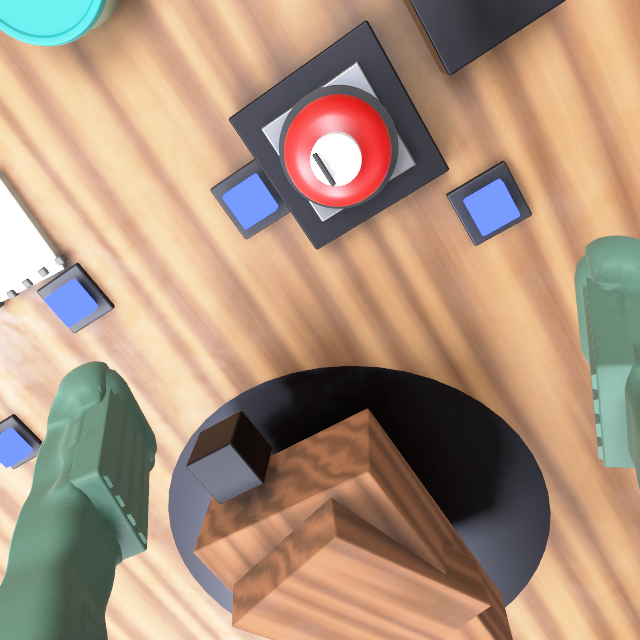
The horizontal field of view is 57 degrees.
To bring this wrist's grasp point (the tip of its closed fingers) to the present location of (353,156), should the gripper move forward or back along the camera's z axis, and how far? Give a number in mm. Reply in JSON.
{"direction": "forward", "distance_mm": 269}

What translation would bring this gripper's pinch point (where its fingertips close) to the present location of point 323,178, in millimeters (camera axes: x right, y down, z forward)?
(-3, -108, 277)

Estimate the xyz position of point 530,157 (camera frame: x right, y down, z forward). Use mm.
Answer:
(176, -136, 491)

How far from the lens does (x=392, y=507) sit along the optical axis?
0.476 metres

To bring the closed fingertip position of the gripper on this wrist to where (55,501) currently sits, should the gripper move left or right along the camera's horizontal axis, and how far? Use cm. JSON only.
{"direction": "left", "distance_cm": 5.2}

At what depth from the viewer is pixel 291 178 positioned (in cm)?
44.4

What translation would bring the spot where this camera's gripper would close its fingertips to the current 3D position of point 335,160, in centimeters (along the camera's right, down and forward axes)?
(0.5, -11.8, 26.9)

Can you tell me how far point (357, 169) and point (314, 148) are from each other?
0.033 meters

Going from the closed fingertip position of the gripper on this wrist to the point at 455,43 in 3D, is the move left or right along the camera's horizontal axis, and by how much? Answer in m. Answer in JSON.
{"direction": "right", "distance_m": 0.090}

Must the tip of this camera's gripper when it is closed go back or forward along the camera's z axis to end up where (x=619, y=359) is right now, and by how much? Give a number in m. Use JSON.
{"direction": "back", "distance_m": 0.045}

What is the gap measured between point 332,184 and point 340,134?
0.111ft

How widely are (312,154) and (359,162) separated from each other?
3.3 centimetres

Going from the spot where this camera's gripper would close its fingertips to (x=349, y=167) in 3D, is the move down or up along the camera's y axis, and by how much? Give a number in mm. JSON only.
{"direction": "up", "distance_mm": 114}

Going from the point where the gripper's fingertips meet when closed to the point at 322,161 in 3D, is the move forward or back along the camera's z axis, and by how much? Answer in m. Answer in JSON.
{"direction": "forward", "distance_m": 0.267}

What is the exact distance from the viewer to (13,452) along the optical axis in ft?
2.110

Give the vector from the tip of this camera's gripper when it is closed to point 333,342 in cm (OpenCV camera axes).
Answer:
(0.7, 1.4, 44.4)

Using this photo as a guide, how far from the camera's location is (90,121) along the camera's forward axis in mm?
503

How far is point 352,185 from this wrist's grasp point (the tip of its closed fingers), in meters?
0.314

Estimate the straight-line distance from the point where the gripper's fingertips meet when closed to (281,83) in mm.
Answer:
373

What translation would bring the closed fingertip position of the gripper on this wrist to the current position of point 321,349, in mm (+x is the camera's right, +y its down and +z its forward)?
(-4, 21, 448)
